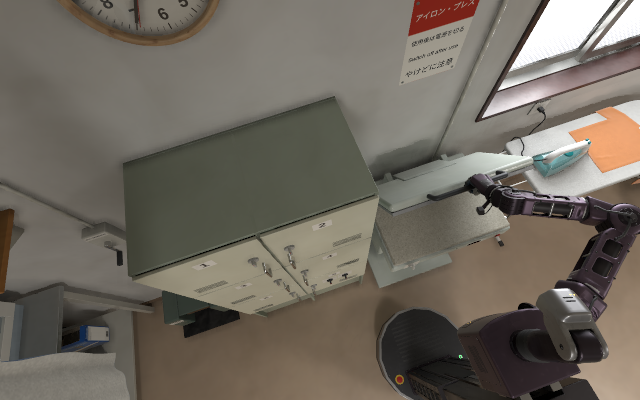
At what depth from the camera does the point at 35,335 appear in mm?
1432

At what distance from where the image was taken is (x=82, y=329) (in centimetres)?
182.8

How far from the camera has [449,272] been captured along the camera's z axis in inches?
86.58

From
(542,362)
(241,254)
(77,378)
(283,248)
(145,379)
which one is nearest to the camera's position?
(77,378)

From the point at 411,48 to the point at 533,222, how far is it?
1.975 metres

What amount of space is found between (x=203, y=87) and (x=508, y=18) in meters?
0.958

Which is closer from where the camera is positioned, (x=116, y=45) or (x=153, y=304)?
(x=116, y=45)

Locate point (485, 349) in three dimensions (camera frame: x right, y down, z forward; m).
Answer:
(0.393, 0.355, 0.733)

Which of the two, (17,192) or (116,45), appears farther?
(17,192)

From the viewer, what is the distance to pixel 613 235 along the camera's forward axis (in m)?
0.810

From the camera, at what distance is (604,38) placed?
1432 millimetres

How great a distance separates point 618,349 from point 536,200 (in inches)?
72.84

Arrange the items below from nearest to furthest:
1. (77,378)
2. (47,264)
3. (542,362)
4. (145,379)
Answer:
(77,378) < (542,362) < (47,264) < (145,379)

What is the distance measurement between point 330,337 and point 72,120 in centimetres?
186.2

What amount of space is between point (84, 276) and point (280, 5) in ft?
5.439

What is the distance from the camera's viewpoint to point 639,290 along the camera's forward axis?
2.042 meters

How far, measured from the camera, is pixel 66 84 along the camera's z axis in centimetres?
71.9

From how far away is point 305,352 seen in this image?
6.784 ft

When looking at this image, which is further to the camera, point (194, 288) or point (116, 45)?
point (194, 288)

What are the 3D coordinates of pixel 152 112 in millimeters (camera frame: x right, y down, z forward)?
(-466, -243, 859)

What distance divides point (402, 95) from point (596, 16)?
3.291 ft

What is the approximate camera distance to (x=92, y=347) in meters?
1.988

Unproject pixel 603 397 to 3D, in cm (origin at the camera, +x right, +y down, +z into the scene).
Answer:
(167.4, 116.6, 182.3)
